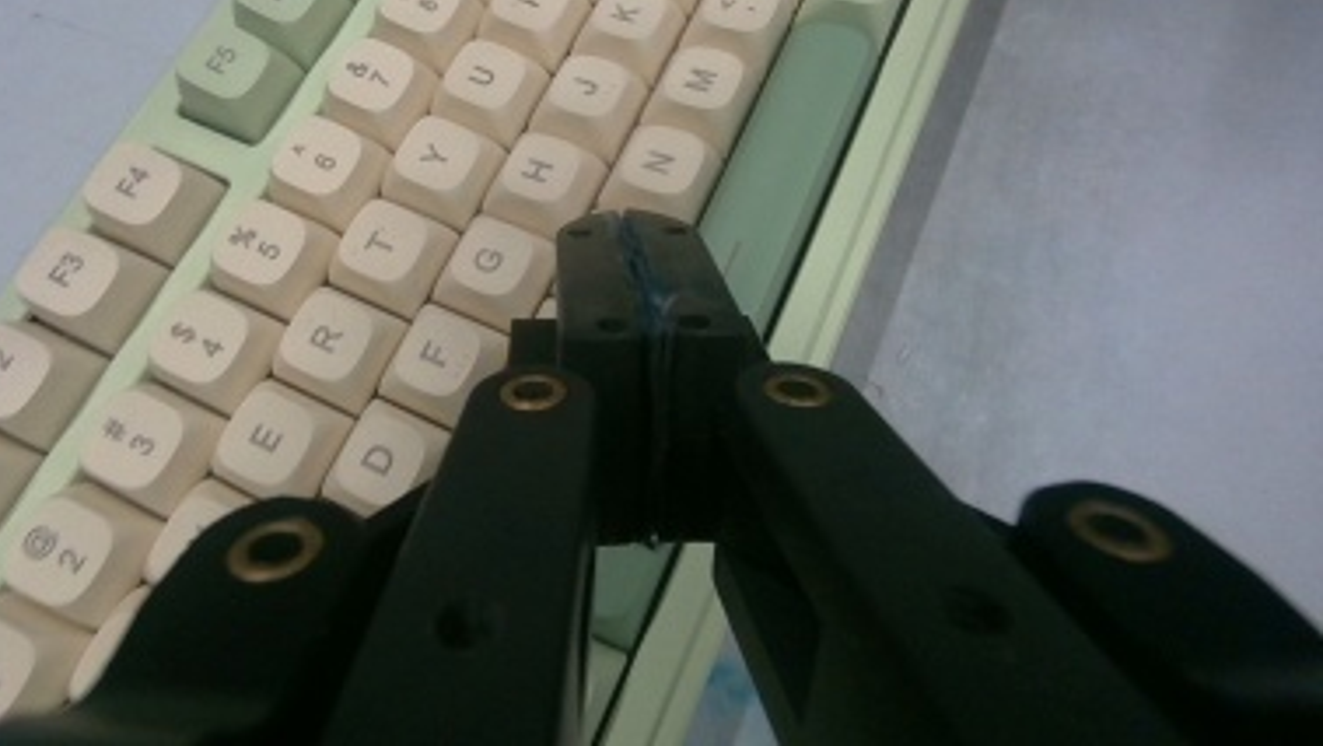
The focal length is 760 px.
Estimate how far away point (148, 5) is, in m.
0.20
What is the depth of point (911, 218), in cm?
15.5
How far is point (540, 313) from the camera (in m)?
0.13
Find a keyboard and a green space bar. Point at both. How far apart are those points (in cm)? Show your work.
Keyboard: at (463, 71), depth ≈ 14.2 cm
Green space bar: at (796, 138), depth ≈ 13.3 cm
Gap in the image plane ≈ 6.1 cm
Depth gap = 14.2 - 13.3 = 0.9 cm
Distance = √(gap in the image plane² + depth gap²) = √(6.1² + 0.9²) = 6.2 cm
